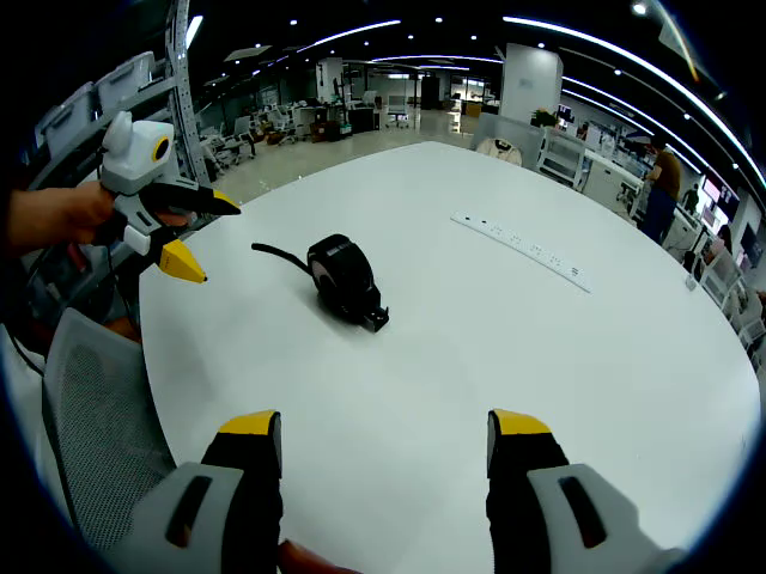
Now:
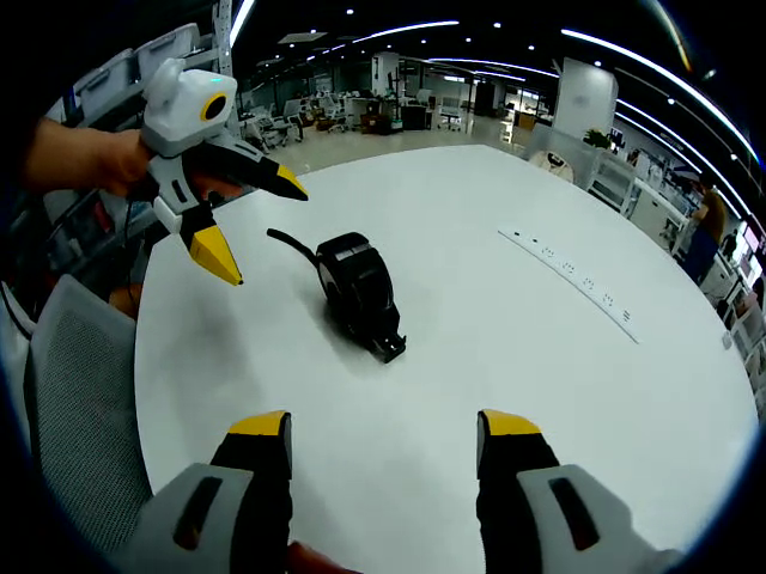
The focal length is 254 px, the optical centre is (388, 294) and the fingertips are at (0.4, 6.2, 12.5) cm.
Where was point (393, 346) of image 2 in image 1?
[378, 317]
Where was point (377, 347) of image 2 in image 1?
[367, 320]
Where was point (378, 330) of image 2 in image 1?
[366, 308]
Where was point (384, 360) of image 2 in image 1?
[374, 329]
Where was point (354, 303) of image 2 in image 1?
[346, 288]
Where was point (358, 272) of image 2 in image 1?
[346, 262]
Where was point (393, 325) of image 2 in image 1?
[376, 302]
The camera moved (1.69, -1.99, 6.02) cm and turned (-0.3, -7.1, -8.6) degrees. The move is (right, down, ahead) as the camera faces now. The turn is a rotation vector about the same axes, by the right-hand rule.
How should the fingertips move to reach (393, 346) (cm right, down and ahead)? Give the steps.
Same point in image 1: (378, 317)
Lens distortion: small
Corrected for the turn = (378, 317) rotated by (0.3, 7.1, 8.6) degrees = (406, 316)
Shift in y = 316 − 346 = -30 px
Pixels from centre = 316 − 294 = 22 px
Depth = (focal length × move down − pixels from centre × move ahead) / shift = (254 × (-1.99) − 22 × 6.02) / (-30) = (-505.46 − 132.44) / (-30) = -637.9 / (-30) = 21.3 cm
Right of the camera = (x − centre x) × depth / focal length = (393 − 388) × 21.3 / 254 = 0.4 cm
Down from the camera = (y − centre y) × depth / focal length = (346 − 294) × 21.3 / 254 = 4.4 cm
From the fingertips = (right, down, depth) − fingertips = (0.4, 4.4, 21.3) − (0.4, 6.2, 12.5) = (0.0, -1.8, 8.8) cm
Would the fingertips close on that exact spot? no
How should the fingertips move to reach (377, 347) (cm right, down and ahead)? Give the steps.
Same point in image 1: (367, 320)
Lens distortion: small
Corrected for the turn = (367, 320) rotated by (0.3, 7.1, 8.6) degrees = (395, 318)
Shift in y = 318 − 347 = -29 px
Pixels from centre = 318 − 294 = 24 px
Depth = (focal length × move down − pixels from centre × move ahead) / shift = (254 × (-1.99) − 24 × 6.02) / (-29) = (-505.46 − 144.48) / (-29) = -649.94 / (-29) = 22.4 cm
Right of the camera = (x − centre x) × depth / focal length = (377 − 388) × 22.4 / 254 = -1.0 cm
Down from the camera = (y − centre y) × depth / focal length = (347 − 294) × 22.4 / 254 = 4.7 cm
From the fingertips = (right, down, depth) − fingertips = (-1.0, 4.7, 22.4) − (0.4, 6.2, 12.5) = (-1.4, -1.5, 9.9) cm
Would the fingertips close on that exact spot? no
